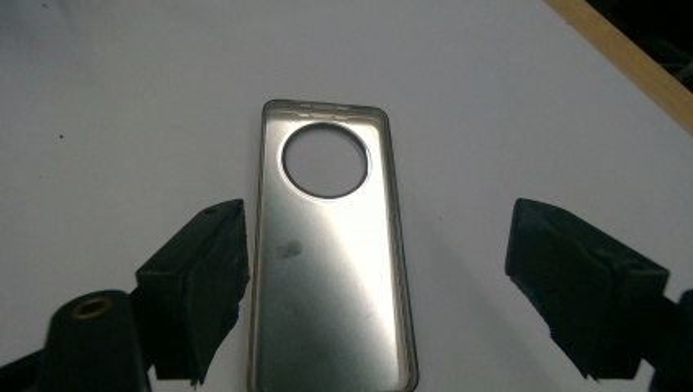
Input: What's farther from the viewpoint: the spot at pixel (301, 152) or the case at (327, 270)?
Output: the spot at pixel (301, 152)
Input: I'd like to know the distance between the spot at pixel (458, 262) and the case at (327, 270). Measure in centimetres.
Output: approximately 7.7 cm
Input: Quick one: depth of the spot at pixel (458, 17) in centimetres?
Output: approximately 31.4 cm
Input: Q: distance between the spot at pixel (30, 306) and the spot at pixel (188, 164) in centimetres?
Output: approximately 9.6 cm
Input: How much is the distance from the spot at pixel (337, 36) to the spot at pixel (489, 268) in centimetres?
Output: approximately 20.0 cm
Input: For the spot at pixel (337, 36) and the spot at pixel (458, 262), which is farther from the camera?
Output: the spot at pixel (337, 36)
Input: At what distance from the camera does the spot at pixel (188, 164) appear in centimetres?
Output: approximately 20.2 cm
